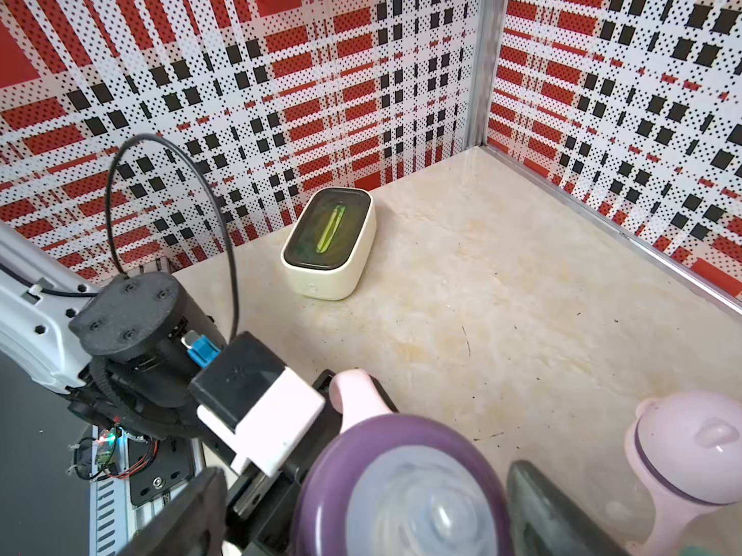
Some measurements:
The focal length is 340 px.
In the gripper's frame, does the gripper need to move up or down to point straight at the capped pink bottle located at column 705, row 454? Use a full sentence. For pointing at the capped pink bottle located at column 705, row 454, the required vertical shift in gripper coordinates is down.
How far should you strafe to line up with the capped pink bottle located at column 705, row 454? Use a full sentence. The sideways correction needed to align the end effector with the capped pink bottle located at column 705, row 454 is 226 mm to the right.
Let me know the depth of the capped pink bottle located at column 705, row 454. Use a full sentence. In camera coordinates, the capped pink bottle located at column 705, row 454 has a depth of 226 mm.
